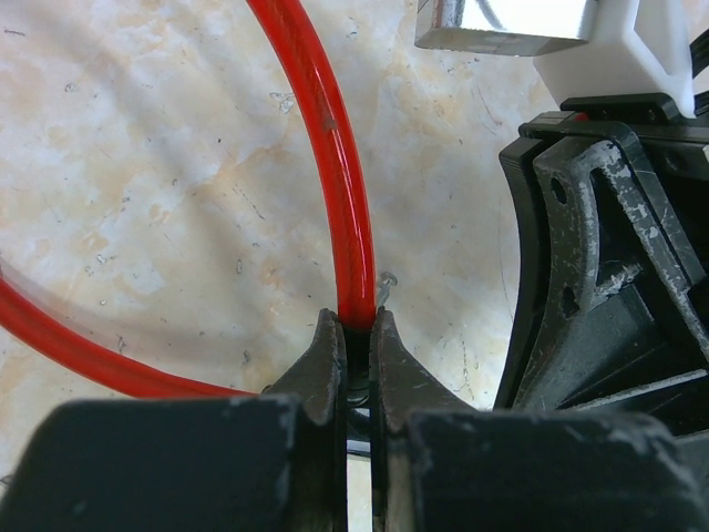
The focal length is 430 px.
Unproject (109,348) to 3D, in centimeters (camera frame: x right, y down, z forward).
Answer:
(-10.9, 3.5, 18.6)

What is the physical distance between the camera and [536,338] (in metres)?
0.142

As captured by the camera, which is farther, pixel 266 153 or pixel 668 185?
pixel 266 153

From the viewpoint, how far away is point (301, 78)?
124 mm

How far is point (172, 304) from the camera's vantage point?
195mm

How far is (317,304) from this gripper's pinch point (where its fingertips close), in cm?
7.0

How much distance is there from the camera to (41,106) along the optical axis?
0.613 ft

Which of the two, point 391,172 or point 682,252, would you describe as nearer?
point 682,252

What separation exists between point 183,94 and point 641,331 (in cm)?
21.3

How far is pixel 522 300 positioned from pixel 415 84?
0.494ft

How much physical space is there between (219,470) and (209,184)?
0.632ft

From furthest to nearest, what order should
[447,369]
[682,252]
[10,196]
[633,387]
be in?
1. [447,369]
2. [10,196]
3. [633,387]
4. [682,252]

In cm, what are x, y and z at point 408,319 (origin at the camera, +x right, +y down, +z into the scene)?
(2.5, 2.8, 23.0)

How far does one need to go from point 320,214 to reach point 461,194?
0.084 meters

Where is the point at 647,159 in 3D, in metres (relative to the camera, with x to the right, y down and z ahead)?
(0.068, -0.025, 0.101)

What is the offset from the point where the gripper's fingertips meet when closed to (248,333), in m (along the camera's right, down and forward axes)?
(-0.054, 0.012, 0.055)

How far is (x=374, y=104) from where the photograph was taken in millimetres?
236

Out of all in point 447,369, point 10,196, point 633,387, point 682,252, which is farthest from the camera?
point 447,369

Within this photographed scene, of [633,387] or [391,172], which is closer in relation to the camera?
[633,387]

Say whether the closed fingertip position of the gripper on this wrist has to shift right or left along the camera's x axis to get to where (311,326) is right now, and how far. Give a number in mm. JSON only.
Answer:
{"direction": "left", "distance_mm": 25}

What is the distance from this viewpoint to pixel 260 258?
8.25 inches

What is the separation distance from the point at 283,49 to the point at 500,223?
171 mm

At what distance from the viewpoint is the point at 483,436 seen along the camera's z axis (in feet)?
0.107

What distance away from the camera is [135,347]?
0.621 feet

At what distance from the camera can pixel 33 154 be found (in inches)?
7.25

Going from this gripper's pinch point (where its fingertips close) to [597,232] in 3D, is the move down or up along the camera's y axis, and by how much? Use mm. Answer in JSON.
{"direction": "up", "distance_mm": 28}
